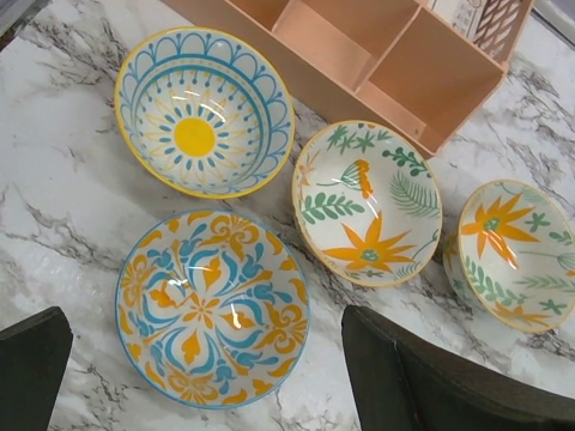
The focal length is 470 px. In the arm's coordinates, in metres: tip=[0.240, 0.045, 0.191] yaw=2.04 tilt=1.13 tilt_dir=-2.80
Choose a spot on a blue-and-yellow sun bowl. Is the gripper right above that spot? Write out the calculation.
Blue-and-yellow sun bowl: pixel (204, 108)
Spot straight below the gripper: (148, 343)
Offset right in the picture ≈ 0.037 m
Offset up in the picture ≈ 0.175 m
Picture right, in the arm's axes = (cos(yaw), sin(yaw)) = (cos(2.04), sin(2.04)) = (-0.452, 0.892)
Picture up, in the arm's axes = (-sin(yaw), cos(yaw)) = (-0.892, -0.452)
Move = offset right × picture right + offset up × picture up = 0.037 × (-0.452, 0.892) + 0.175 × (-0.892, -0.452) = (-0.173, -0.046) m
Target = tip + move = (0.240, 0.045) + (-0.173, -0.046) = (0.067, -0.001) m
Distance to move = √((-0.173)² + (-0.046)²) = 0.179 m
Lined up (within 0.02 m)? 0.179 ≥ 0.02, so no
